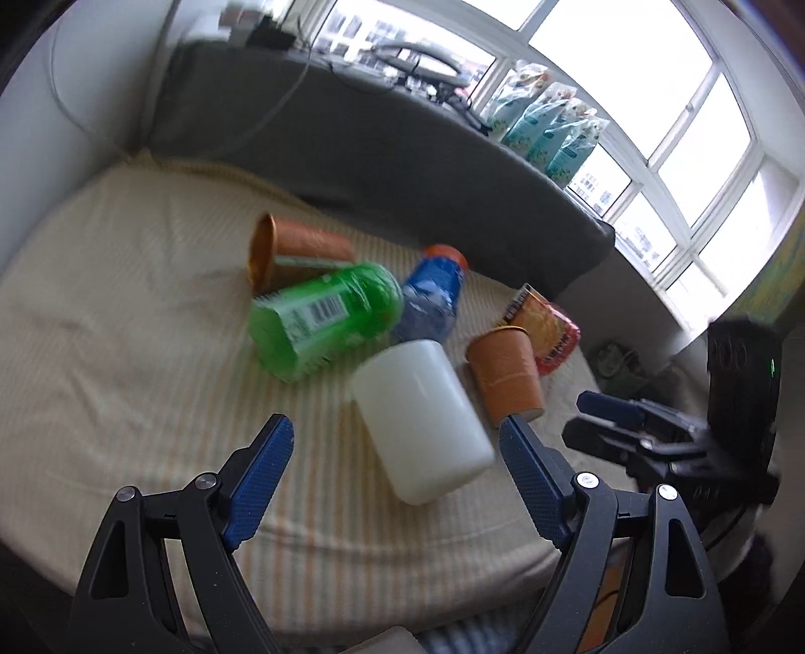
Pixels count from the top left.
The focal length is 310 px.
Input: Give your best guess for how wide the white cup near (426, 430) is. A rough figure will do. Tell me briefly.
Output: The white cup near (426, 430): about 68 mm.
Input: Which is farther away in this picture, the blue bottle near (431, 289) or the green bottle near (300, 325)? Answer in a sentence.
Output: The blue bottle is farther.
Input: So how far away from us is the orange paper cup near (501, 355) in this picture? A rough figure will do. Answer in a sentence.
Output: The depth is 280 mm.
